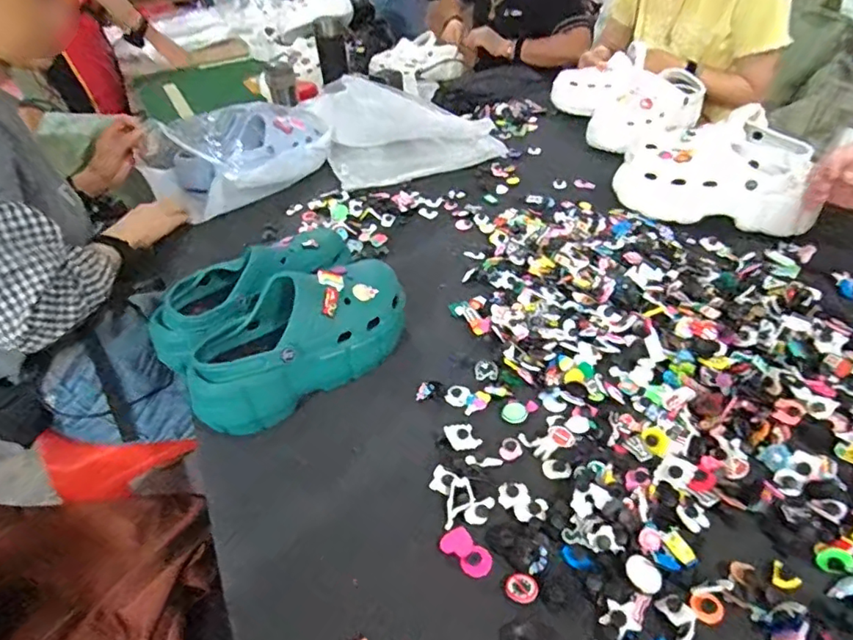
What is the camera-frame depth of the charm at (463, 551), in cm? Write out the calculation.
Edge pixels: (445, 532), (488, 574)
True size parallel to the image plane ≈ 5.0 cm
Size in the image = √((488 - 445)² + (574 - 532)²) = 60 px
Focal length ≈ 560 px
Depth = focal length · true size / size in the image = 560 · 5.0 / 60 = 46.7 cm
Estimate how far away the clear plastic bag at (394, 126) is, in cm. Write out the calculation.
Edge pixels: (327, 160), (493, 123)
True size parallel to the image plane ≈ 30.8 cm
Size in the image = √((493 - 327)² + (160 - 123)²) = 170 px
Depth = focal length · true size / size in the image = 560 · 30.8 / 170 = 101.5 cm
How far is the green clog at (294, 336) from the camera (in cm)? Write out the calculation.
Edge pixels: (189, 399), (399, 280)
True size parallel to the image plane ≈ 26.7 cm
Size in the image = √((399 - 189)² + (399 - 280)²) = 241 px
Depth = focal length · true size / size in the image = 560 · 26.7 / 241 = 62.0 cm
